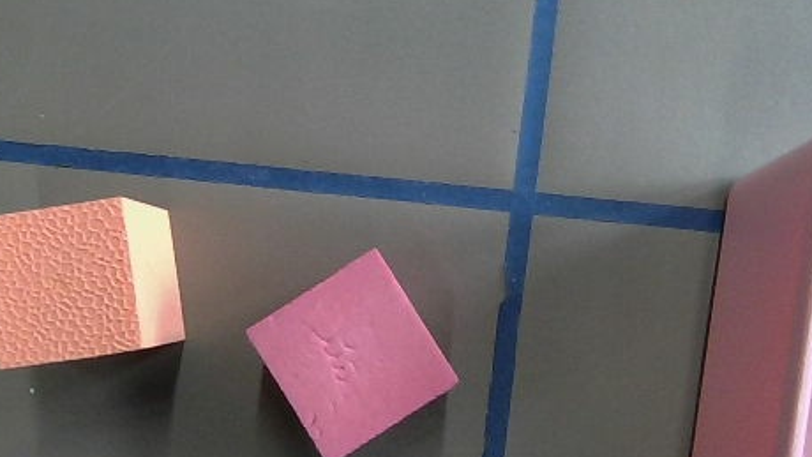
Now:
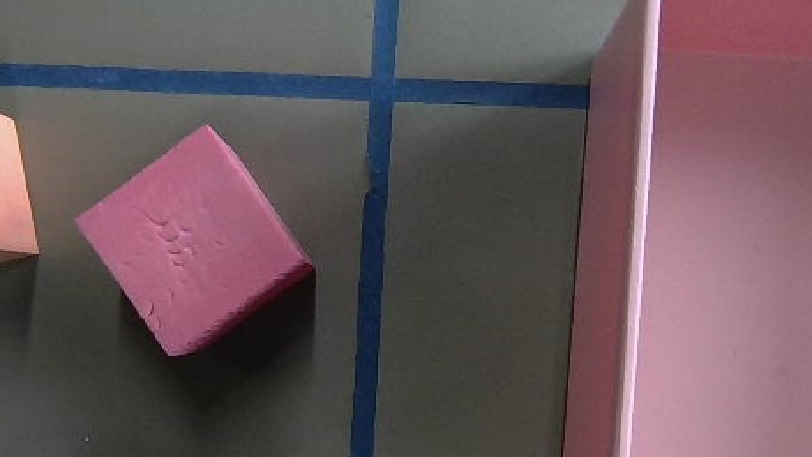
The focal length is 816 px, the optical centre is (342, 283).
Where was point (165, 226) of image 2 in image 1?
[330, 342]
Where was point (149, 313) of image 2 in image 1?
[311, 423]
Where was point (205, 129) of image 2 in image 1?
[373, 253]
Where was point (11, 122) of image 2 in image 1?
[166, 214]
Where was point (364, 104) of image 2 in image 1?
[504, 216]
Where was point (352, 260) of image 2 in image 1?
[484, 364]
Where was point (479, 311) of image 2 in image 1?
[604, 420]
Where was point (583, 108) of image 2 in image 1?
[717, 232]
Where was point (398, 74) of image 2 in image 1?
[539, 189]
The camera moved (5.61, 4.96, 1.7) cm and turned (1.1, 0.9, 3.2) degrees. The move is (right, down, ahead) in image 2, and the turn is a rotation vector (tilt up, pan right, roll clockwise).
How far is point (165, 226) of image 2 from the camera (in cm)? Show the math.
In image 1: (330, 342)
Lens distortion: small
Without the rotation = (330, 342) rotated by (-1.1, -0.9, -3.2) degrees = (321, 359)
Shift in x = 321 - 165 = 156 px
Pixels from centre = 321 - 342 = -21 px
Depth = (focal length * move right - pixels from centre * move ahead) / shift = (816 * 5.61 - (-21) * 1.7) / 156 = (4577.76 - (-35.7)) / 156 = 4613.46 / 156 = 29.6 cm
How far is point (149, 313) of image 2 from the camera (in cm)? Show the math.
In image 1: (311, 423)
Lens distortion: small
Without the rotation = (311, 423) rotated by (-1.1, -0.9, -3.2) degrees = (306, 441)
Shift in x = 306 - 149 = 157 px
Pixels from centre = 306 - 342 = -36 px
Depth = (focal length * move right - pixels from centre * move ahead) / shift = (816 * 5.61 - (-36) * 1.7) / 157 = (4577.76 - (-61.2)) / 157 = 4638.96 / 157 = 29.5 cm
